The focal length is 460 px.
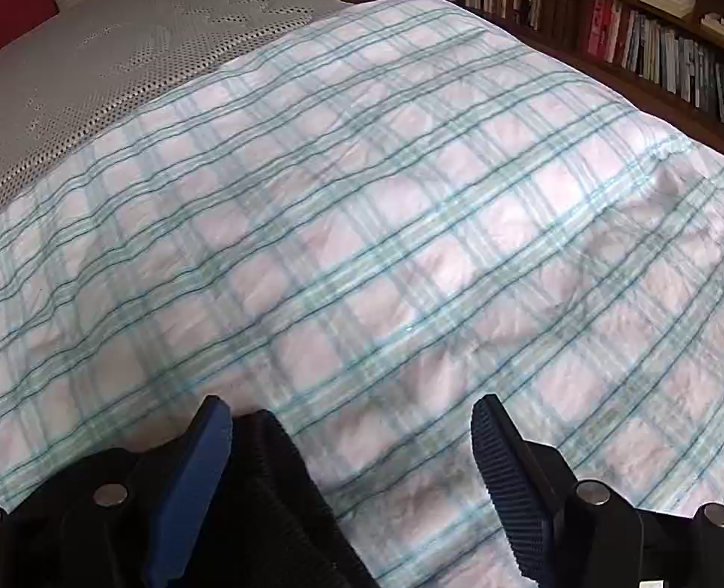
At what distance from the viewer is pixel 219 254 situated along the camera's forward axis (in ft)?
0.580

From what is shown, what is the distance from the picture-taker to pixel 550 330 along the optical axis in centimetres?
15.3

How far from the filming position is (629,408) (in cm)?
13.1

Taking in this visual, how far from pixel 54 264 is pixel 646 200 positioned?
0.277 meters

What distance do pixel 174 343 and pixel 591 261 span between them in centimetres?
16.3

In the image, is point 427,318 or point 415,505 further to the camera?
point 427,318

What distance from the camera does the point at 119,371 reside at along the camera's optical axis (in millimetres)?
154

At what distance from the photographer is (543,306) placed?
158 millimetres

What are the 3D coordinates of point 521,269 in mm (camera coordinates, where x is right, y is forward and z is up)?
(60, 167, 9)

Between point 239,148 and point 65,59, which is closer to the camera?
point 239,148

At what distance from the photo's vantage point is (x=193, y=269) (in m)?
0.174

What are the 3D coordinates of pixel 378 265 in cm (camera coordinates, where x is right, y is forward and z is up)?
(0.6, 17.1, 1.1)

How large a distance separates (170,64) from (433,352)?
2.888ft

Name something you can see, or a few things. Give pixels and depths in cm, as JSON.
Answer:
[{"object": "plaid quilt", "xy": [427, 246], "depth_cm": 17.3}]

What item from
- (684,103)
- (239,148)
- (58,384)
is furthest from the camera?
(684,103)

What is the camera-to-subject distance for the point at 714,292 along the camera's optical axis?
0.487ft

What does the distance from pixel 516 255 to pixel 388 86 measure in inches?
4.55

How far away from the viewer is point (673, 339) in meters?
0.141
